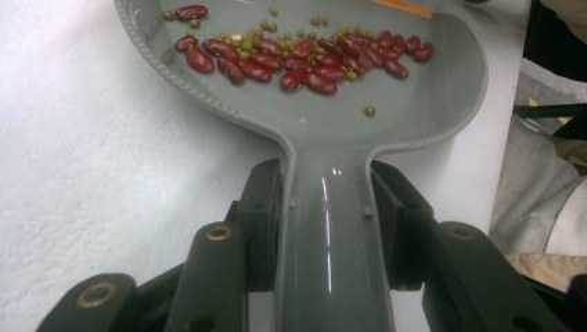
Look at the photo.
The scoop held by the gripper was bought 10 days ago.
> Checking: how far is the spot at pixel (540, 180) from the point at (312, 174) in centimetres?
Around 34.1 cm.
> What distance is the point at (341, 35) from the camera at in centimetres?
Looks like 16.8 cm.
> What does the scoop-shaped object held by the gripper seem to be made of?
It seems to be made of plastic.
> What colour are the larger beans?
The larger beans are dark red.
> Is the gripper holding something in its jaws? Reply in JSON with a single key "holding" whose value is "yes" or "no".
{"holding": "yes"}
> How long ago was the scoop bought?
The scoop was bought 10 days ago.
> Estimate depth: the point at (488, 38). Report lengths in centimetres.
The depth is 21.7 cm.
